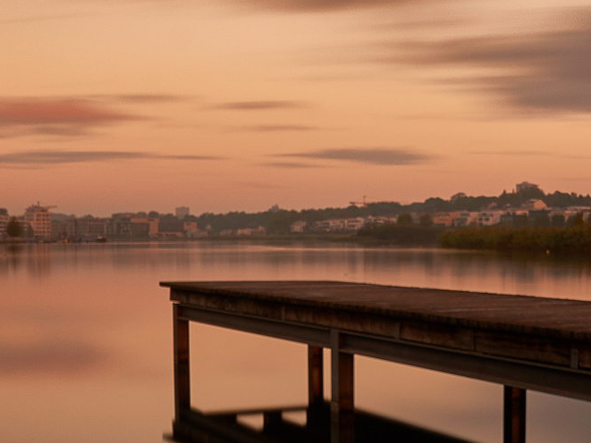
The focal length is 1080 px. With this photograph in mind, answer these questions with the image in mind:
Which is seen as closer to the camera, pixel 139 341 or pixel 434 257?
pixel 139 341

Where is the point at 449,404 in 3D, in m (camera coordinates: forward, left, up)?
(16.32, -2.36, -2.80)

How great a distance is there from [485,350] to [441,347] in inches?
32.2

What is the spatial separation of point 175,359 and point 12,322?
14967 millimetres

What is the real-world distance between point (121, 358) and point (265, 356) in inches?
116

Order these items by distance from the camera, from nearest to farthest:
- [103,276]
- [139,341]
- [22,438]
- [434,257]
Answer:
[22,438] → [139,341] → [103,276] → [434,257]

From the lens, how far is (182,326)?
17330 mm

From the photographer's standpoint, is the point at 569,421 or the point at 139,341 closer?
the point at 569,421

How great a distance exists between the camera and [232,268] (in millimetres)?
63141

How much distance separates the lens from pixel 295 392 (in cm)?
1762

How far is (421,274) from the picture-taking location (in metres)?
50.3

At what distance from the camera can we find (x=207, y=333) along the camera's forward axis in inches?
1094

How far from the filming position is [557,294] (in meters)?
33.1

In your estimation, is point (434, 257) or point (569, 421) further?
point (434, 257)

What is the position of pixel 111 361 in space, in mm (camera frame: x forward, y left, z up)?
(22055, 3688, -2835)

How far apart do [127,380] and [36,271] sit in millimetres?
46345

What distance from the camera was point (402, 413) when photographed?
15.4 metres

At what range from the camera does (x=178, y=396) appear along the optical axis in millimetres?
16560

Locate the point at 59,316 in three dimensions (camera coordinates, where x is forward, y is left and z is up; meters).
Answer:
(32.80, 6.97, -2.87)

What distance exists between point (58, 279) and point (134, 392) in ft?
127

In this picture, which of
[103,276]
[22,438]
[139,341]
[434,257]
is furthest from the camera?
[434,257]

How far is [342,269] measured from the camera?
60.5 metres

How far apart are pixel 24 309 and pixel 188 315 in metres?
19.7
